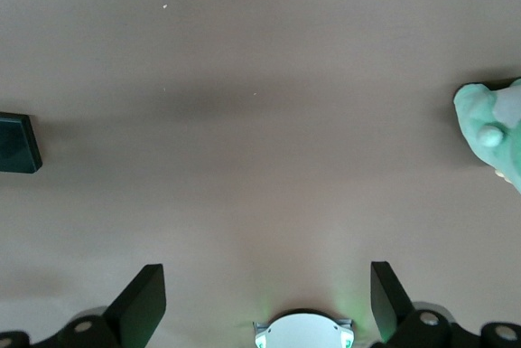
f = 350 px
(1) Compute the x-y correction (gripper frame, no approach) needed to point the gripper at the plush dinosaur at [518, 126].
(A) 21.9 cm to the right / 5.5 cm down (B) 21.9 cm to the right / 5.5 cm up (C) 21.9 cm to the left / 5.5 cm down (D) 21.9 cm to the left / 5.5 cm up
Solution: B
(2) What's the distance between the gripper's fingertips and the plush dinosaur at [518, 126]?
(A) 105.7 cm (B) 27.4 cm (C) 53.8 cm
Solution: B
